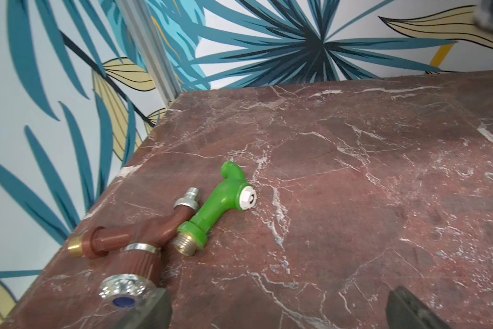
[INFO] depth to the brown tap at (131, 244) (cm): 19.6
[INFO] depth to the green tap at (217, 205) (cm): 22.1
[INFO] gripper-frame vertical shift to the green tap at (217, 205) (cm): 4.2 down
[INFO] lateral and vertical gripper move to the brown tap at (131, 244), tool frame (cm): 12.7 left, then 5.5 down
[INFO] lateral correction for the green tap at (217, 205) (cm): 6.0 left
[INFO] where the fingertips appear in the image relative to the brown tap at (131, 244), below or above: below
